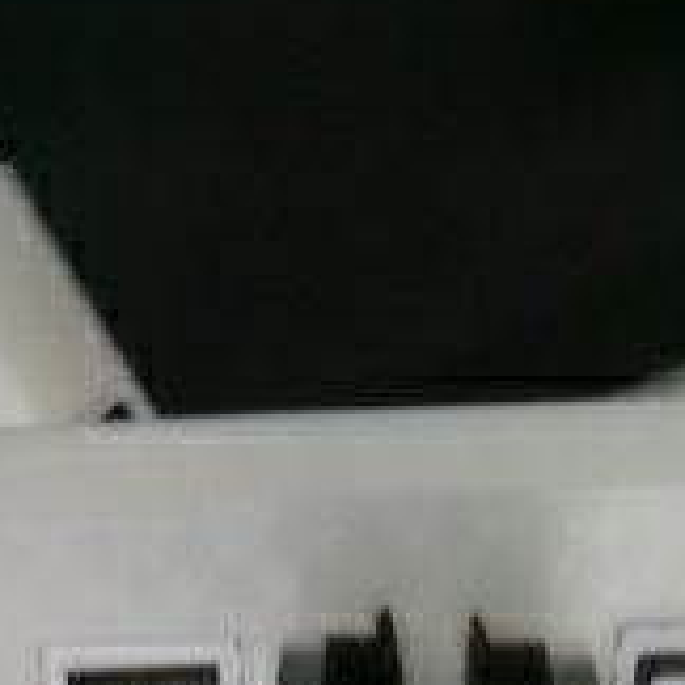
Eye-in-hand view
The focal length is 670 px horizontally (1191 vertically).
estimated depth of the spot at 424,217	154 mm.
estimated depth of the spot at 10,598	117 mm.
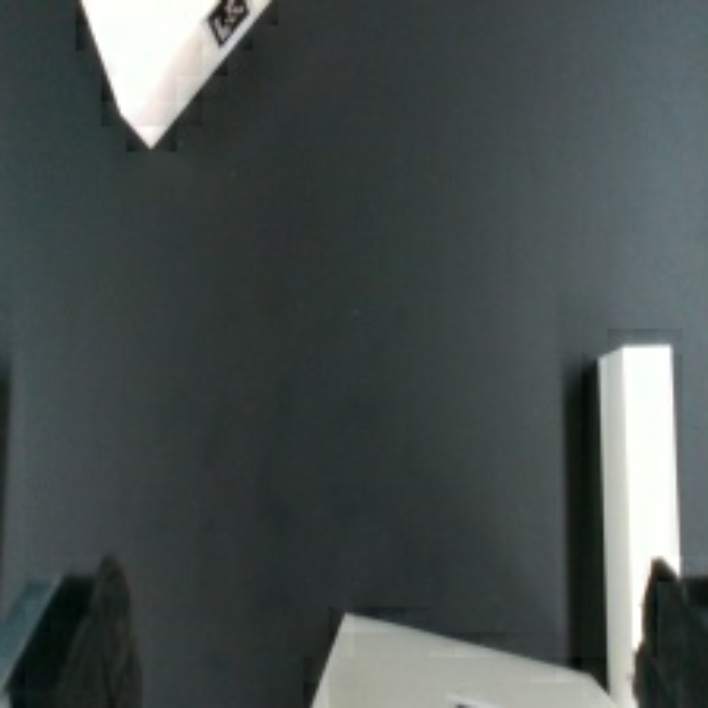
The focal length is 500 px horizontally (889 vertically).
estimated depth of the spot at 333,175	271 mm.
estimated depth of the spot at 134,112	258 mm.
